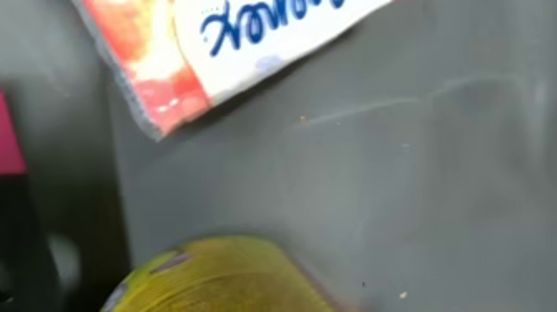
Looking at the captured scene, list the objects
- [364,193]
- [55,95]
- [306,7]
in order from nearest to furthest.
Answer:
[306,7]
[55,95]
[364,193]

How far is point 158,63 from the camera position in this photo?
80 millimetres

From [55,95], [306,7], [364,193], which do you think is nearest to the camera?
[306,7]

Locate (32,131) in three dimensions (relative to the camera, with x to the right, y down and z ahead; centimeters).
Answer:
(-4.9, -0.5, 10.6)

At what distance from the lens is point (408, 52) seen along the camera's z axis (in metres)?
0.12

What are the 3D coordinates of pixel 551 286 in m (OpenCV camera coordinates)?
(0.072, 0.035, 0.143)

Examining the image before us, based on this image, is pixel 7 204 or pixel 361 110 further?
pixel 361 110

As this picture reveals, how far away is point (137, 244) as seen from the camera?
0.11m

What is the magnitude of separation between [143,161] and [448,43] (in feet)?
0.24

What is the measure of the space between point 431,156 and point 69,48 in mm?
84

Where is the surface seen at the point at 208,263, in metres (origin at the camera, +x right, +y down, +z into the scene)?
(-0.014, 0.021, 0.103)

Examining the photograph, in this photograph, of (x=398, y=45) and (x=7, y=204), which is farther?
(x=398, y=45)

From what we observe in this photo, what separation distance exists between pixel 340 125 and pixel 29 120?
0.07m

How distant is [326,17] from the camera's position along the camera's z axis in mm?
86

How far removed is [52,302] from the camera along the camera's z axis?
0.336ft

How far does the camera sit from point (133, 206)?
0.372ft

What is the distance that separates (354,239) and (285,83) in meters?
0.04

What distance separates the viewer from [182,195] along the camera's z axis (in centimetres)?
11.6

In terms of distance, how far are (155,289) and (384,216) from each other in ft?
0.19

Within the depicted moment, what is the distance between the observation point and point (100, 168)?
11.0 cm

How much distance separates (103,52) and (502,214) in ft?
0.34

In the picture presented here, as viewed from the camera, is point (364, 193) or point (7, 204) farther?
point (364, 193)

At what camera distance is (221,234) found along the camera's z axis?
0.12 metres
